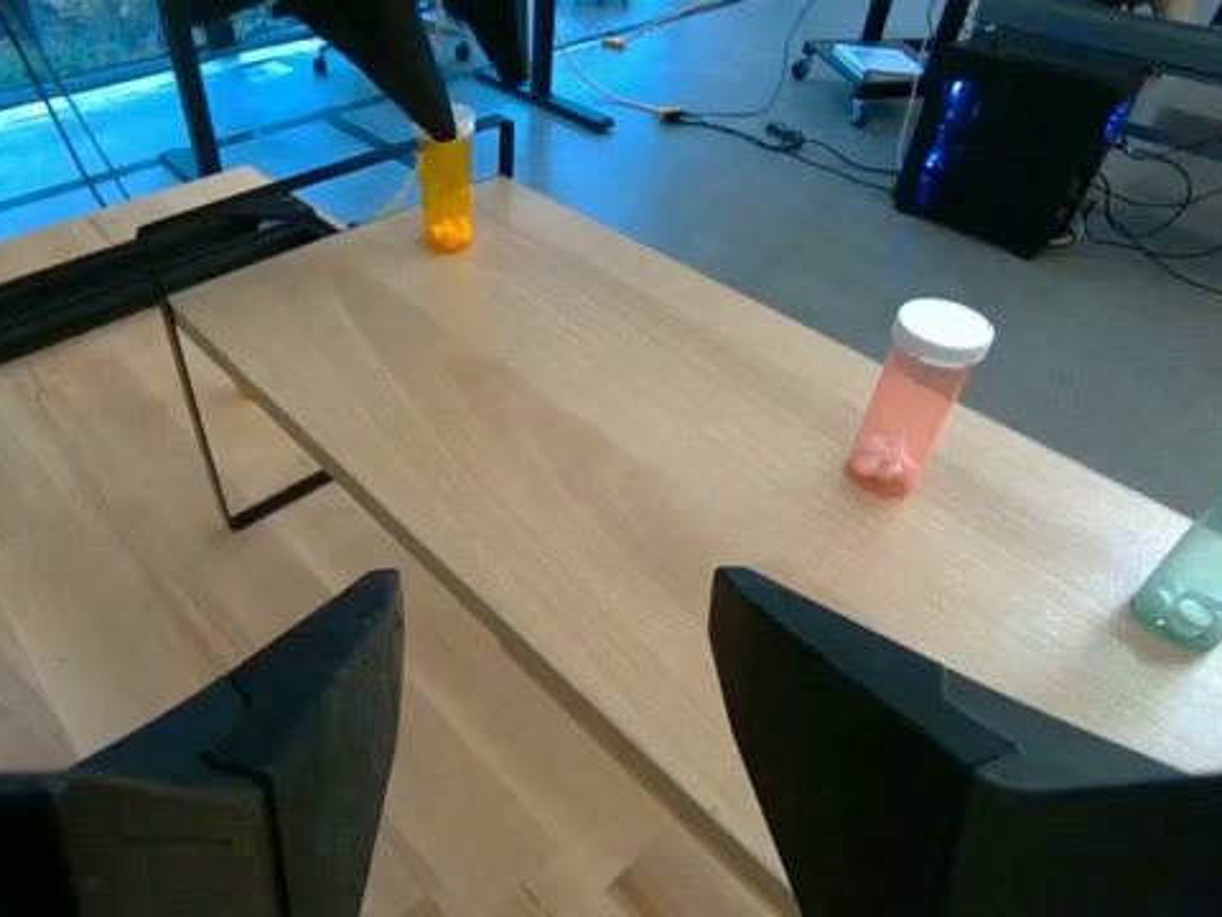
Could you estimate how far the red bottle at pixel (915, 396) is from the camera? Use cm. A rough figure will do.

About 25 centimeters from the camera.

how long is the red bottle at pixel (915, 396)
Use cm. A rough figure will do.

About 7 centimeters.

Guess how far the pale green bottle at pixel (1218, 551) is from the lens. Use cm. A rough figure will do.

Somewhere near 22 centimeters.

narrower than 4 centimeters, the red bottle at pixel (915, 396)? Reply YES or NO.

YES

